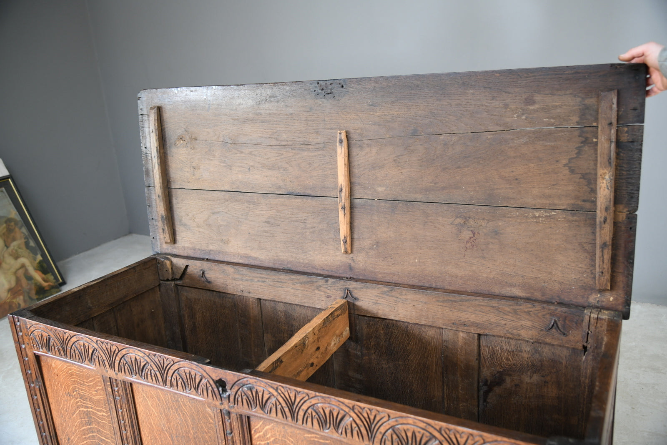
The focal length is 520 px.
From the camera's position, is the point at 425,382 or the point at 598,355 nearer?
the point at 598,355

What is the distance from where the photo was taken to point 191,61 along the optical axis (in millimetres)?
4297

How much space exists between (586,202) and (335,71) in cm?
261

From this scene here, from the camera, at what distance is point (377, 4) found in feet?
11.2

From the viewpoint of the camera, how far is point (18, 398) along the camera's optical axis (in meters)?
2.55

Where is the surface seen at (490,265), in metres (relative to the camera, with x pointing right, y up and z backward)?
(0.46, -0.12, -1.51)

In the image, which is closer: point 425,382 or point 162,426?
point 162,426

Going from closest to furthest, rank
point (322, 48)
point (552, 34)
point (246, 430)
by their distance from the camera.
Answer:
1. point (246, 430)
2. point (552, 34)
3. point (322, 48)

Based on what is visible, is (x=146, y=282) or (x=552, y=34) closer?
(x=146, y=282)

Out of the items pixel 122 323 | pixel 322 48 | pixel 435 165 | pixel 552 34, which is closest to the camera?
pixel 435 165

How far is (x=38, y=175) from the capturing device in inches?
166

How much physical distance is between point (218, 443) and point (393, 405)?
0.52 meters

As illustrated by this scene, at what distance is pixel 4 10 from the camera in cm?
394

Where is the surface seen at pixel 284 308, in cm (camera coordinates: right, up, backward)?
(-18, -31, -191)

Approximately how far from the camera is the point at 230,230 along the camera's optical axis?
6.33ft

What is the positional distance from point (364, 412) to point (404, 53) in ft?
9.18

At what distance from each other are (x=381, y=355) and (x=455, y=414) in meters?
0.30

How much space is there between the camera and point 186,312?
212 cm

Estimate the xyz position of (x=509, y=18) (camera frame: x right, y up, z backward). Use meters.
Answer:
(1.03, 1.20, -3.05)

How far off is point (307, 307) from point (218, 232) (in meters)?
0.44

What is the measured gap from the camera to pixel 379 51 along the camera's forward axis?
3.49 m

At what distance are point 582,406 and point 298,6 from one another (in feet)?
10.5

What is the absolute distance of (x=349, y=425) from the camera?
3.62 ft
